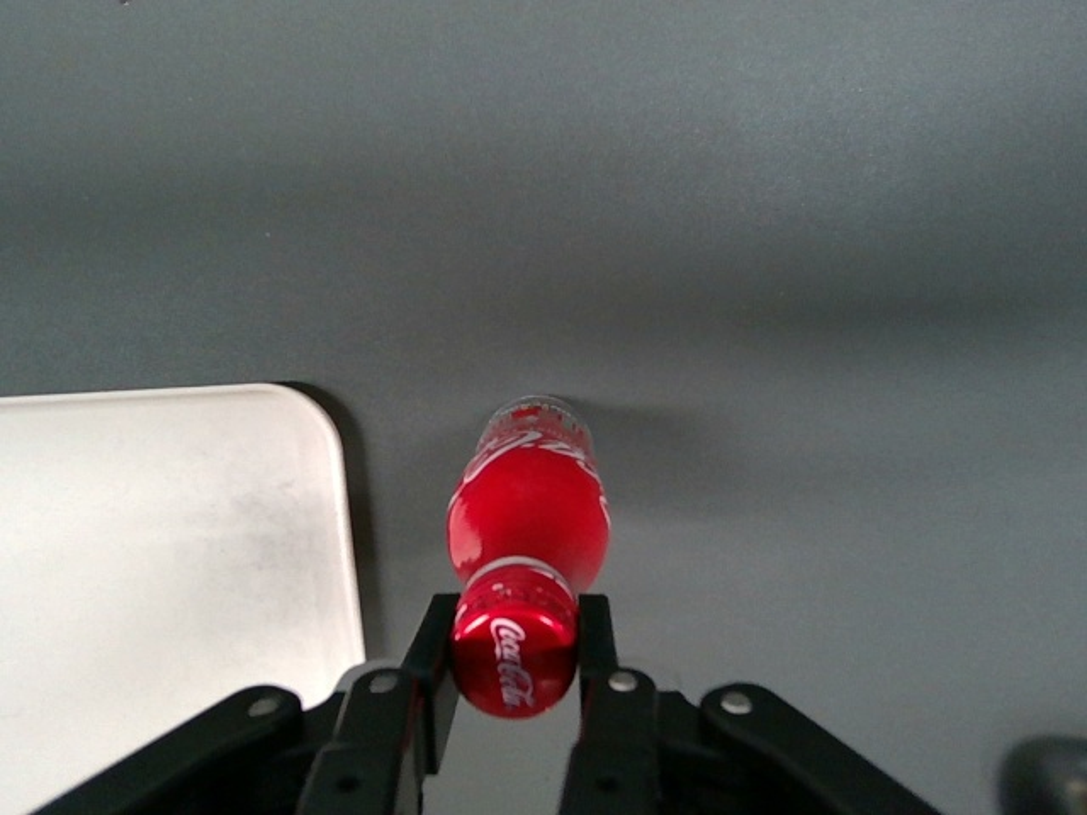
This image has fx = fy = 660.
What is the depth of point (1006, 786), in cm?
34.9
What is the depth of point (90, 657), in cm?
31.4
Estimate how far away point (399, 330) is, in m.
0.294
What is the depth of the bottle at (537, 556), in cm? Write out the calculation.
Actual span: about 4.3 cm
Edge pixels: (450, 556), (603, 556)
Apparent span = 603 - 450 = 153 px
Distance from the camera = focal length * actual span / apparent span = 660 * 4.3 / 153 = 18.5 cm
